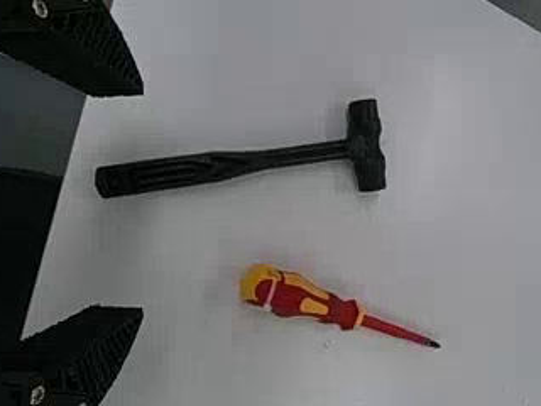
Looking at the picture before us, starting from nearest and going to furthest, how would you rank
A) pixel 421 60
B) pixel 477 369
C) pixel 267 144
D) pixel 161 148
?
1. pixel 161 148
2. pixel 267 144
3. pixel 421 60
4. pixel 477 369

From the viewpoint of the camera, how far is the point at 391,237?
0.311m

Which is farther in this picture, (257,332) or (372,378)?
(372,378)

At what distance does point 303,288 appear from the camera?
259 millimetres

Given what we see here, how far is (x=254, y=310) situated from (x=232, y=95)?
0.521ft

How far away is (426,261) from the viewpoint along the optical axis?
324 millimetres

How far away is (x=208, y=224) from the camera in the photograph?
26.2 cm

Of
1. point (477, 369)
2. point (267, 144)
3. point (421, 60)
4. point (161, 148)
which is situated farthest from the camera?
point (477, 369)

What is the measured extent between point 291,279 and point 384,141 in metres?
0.140

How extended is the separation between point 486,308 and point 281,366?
8.34 inches

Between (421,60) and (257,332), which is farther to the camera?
(421,60)

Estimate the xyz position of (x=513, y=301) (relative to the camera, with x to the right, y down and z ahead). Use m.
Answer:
(0.244, 0.099, 0.360)

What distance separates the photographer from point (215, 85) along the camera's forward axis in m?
0.258

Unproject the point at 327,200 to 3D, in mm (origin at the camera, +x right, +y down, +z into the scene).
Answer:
(45, -2, 290)

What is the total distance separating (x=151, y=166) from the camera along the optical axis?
0.237 metres

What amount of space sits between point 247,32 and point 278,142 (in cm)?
8.1

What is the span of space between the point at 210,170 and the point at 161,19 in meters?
0.106

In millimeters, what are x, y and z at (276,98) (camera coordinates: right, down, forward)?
(5, -77, 272)

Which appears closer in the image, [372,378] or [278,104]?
[278,104]

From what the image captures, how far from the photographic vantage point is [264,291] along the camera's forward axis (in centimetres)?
24.6

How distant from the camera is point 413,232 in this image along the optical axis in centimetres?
31.7

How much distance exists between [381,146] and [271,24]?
129mm

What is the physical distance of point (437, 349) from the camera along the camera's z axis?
0.334 m
